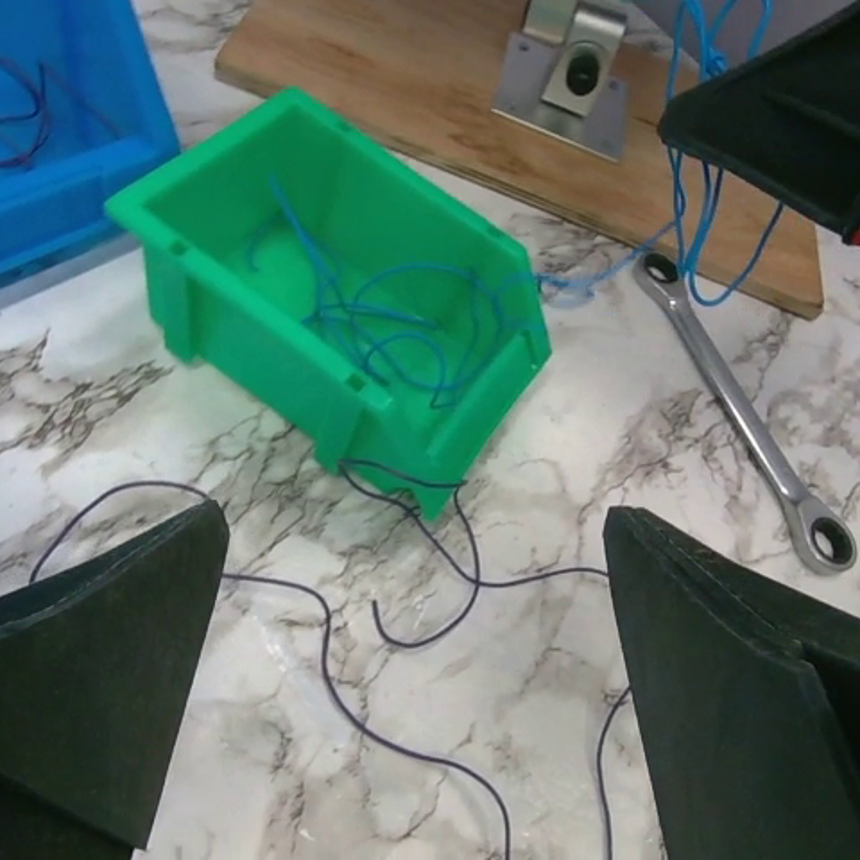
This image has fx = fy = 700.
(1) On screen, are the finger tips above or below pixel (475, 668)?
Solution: Above.
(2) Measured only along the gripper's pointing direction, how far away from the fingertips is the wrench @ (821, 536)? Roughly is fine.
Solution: 138 millimetres.
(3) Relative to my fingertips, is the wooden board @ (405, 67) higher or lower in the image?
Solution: Higher.
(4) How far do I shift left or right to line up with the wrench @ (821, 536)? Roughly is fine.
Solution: Right 226 millimetres.
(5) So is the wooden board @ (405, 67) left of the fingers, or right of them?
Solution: Left.
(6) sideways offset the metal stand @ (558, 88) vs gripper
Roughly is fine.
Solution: Right 83 millimetres.
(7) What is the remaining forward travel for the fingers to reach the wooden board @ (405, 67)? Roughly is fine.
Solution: 421 millimetres.
